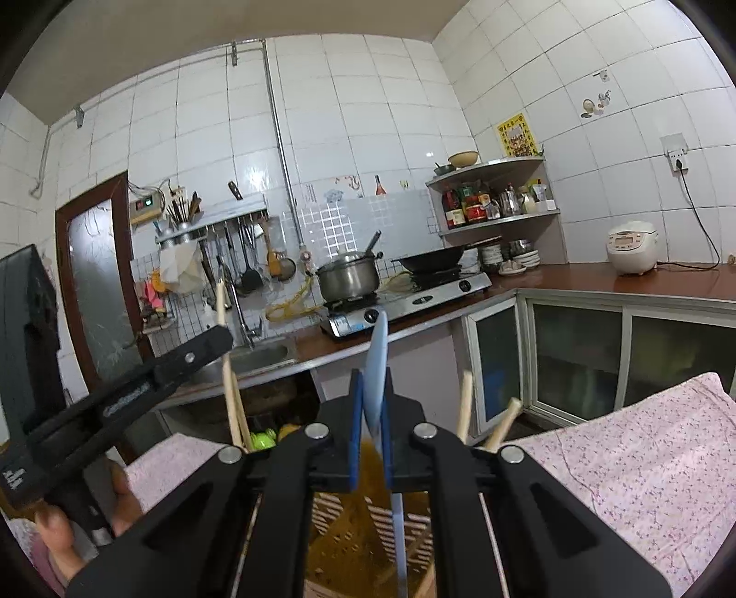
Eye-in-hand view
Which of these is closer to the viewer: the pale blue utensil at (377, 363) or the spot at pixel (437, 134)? The pale blue utensil at (377, 363) is closest.
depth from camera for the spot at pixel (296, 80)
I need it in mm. 1286 mm or so.
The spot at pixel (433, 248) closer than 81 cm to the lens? no
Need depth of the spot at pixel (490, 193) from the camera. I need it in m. About 1.546 m.
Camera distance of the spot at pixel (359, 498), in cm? The camera is 15.8 cm from the spot at pixel (359, 498).
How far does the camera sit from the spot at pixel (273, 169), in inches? Around 51.3 in.
